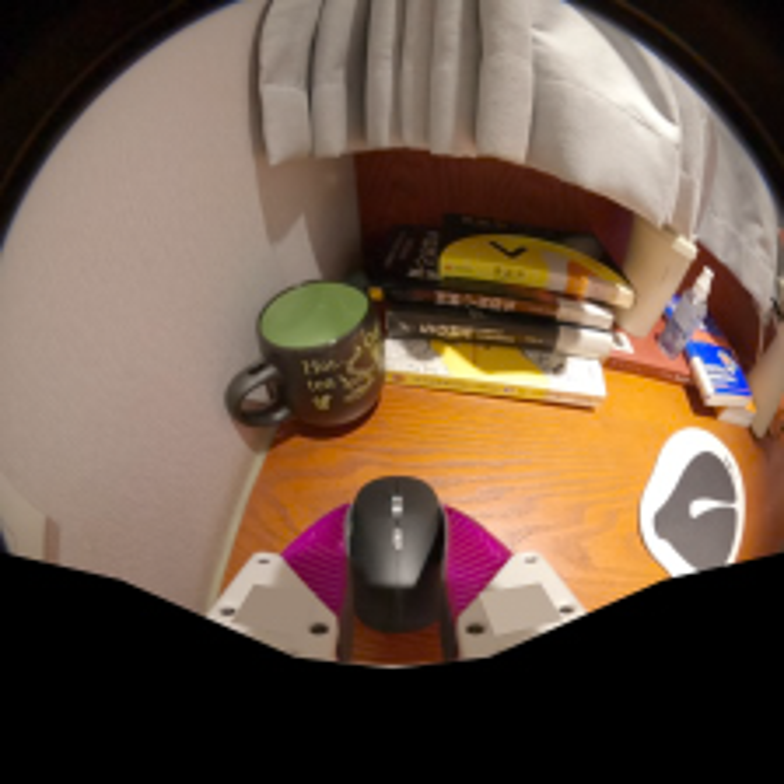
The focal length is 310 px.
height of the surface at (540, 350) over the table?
Relative to the table, the height of the surface at (540, 350) is 2.8 cm.

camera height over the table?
The lens's height over the table is 21.9 cm.

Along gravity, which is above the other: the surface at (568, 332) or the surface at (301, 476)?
The one that's higher is the surface at (568, 332).

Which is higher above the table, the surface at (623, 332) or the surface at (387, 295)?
Of the surface at (623, 332) and the surface at (387, 295), the surface at (387, 295) is higher.

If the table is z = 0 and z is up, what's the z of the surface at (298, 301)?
Relative to the table, the height of the surface at (298, 301) is 9.9 cm.

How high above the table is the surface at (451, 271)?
Measured up from the table, the surface at (451, 271) is at 7.7 cm.

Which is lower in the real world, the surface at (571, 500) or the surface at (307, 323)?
The one that's lower is the surface at (571, 500).

